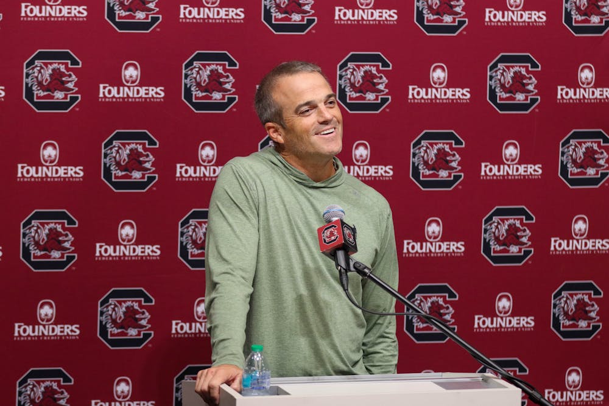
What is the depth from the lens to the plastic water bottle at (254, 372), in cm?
441.0
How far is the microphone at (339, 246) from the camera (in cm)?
448.9
